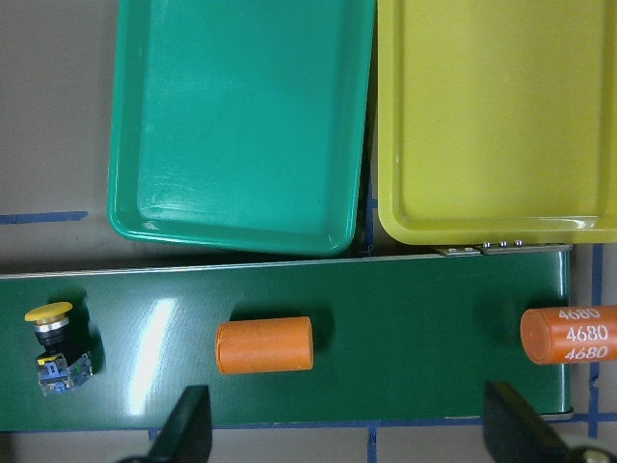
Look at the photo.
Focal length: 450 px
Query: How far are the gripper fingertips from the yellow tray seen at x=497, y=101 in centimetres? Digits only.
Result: 39.2
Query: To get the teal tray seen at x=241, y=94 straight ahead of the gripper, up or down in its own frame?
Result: up
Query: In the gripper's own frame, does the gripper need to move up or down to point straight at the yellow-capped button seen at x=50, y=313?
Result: down
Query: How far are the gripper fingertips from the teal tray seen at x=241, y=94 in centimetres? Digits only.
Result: 37.3
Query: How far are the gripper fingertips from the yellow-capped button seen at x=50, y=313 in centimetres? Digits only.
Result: 34.4
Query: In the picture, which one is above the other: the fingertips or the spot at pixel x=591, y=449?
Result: the fingertips
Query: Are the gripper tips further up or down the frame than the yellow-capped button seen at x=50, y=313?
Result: down
